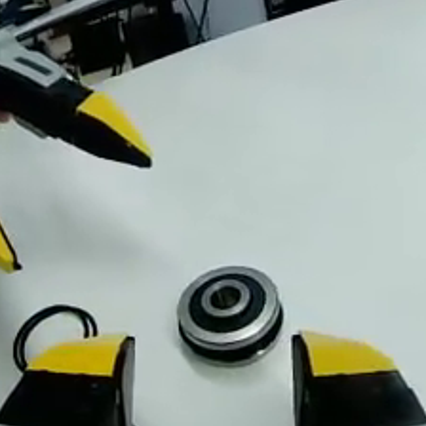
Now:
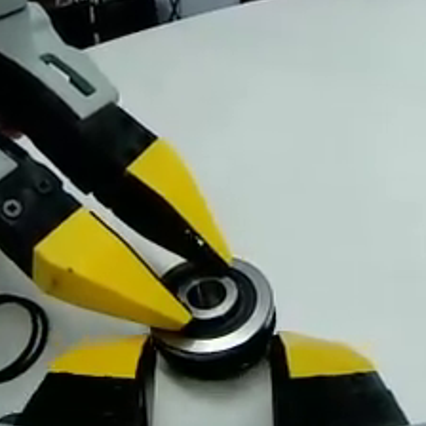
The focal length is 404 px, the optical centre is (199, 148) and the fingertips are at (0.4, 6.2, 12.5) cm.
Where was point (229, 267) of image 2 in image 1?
[243, 274]
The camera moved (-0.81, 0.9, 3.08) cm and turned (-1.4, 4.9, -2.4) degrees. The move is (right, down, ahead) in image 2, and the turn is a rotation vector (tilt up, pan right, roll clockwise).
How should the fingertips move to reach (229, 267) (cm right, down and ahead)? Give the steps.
In image 1: (243, 274)
Lens distortion: small
Corrected for the turn = (243, 274) rotated by (1.4, -4.9, 2.4) degrees = (203, 264)
Disparity in x = 203 - 229 = -26 px
Pixels from centre = 203 - 199 = 4 px
Depth = (focal length * move right - pixels from centre * move ahead) / disparity = (404 * (-0.81) - 4 * 3.08) / (-26) = (-327.24 - 12.32) / (-26) = -339.56 / (-26) = 13.1 cm
Right of the camera = (x - centre x) * depth / focal length = (229 - 199) * 13.1 / 404 = 1.0 cm
Down from the camera = (y - centre y) * depth / focal length = (267 - 148) * 13.1 / 404 = 3.9 cm
Offset = (right, down, depth) - fingertips = (1.0, 3.9, 13.1) - (0.4, 6.2, 12.5) = (0.6, -2.3, 0.6) cm
Would closing now pinch that exact spot? no
